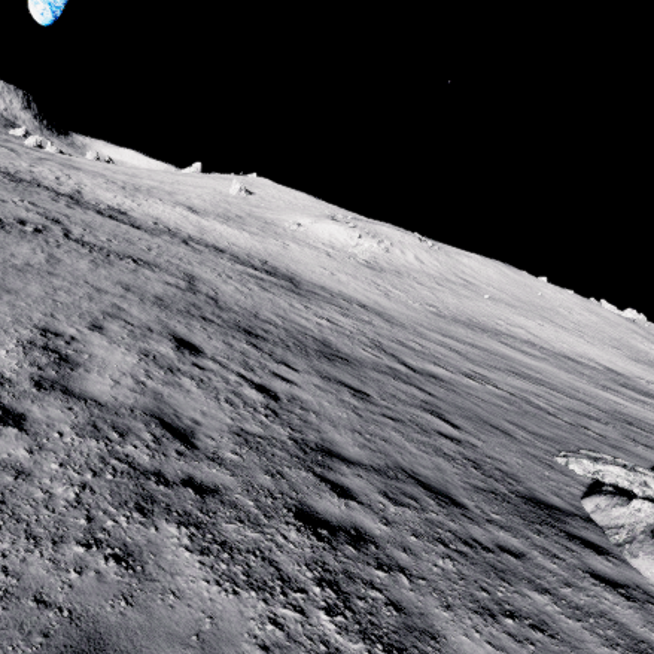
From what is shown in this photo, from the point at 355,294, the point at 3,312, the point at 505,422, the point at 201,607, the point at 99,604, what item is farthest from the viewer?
the point at 355,294

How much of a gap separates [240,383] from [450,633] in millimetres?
5587

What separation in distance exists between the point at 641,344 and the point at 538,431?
56.0m

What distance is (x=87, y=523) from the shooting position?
4.20 meters

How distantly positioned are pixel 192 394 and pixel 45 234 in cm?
1234

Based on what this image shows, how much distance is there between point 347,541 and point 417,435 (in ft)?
16.1

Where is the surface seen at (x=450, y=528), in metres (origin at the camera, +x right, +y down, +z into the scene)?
(1.59, 2.60, 6.71)

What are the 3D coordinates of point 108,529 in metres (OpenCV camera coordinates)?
(-1.93, 1.75, 4.24)

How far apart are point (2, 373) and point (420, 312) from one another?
32232 mm

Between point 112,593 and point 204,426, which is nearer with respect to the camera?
point 112,593

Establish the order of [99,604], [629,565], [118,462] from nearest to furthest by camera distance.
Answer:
[99,604] < [118,462] < [629,565]

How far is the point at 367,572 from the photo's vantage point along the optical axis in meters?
5.05

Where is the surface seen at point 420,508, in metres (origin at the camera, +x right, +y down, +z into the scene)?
(1.25, 2.45, 6.96)

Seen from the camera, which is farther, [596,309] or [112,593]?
[596,309]

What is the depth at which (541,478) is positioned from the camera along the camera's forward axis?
10.3 meters

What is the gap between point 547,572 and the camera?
6492 millimetres

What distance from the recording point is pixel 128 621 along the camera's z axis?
3.46 meters

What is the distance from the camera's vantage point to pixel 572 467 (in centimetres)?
1180

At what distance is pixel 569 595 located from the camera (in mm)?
6145

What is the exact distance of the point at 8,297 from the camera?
9065 mm

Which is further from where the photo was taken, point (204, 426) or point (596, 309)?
point (596, 309)

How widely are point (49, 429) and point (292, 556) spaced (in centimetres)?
307

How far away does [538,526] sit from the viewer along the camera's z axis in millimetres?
7875
